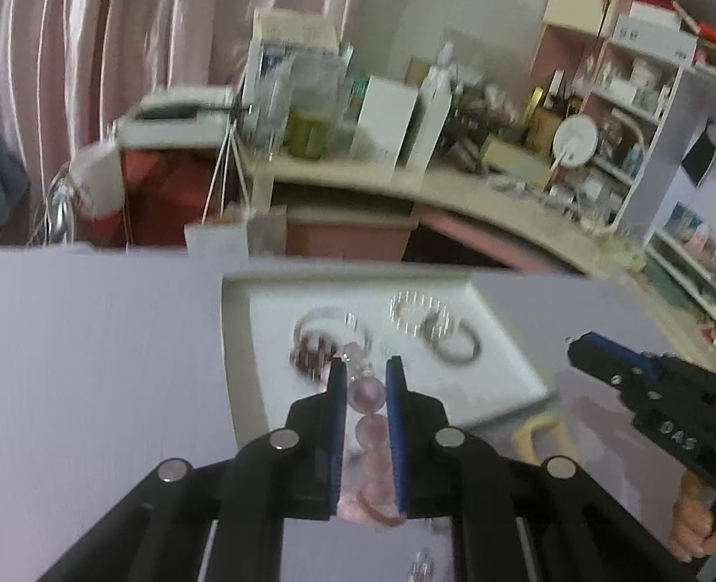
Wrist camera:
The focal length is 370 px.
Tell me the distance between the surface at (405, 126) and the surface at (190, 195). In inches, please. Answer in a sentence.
From the surface at (405, 126) to the surface at (190, 195) it is 18 in.
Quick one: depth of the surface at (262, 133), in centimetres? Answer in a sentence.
Measured from the camera, the surface at (262, 133) is 64 cm away.
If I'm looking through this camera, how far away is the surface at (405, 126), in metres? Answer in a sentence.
The surface at (405, 126) sits 0.73 m from the camera.
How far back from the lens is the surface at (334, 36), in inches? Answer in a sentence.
The surface at (334, 36) is at a depth of 27 in.
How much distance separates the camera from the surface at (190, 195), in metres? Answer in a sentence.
In camera coordinates, the surface at (190, 195) has a depth of 0.62 m.
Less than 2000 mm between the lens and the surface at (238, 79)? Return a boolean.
True
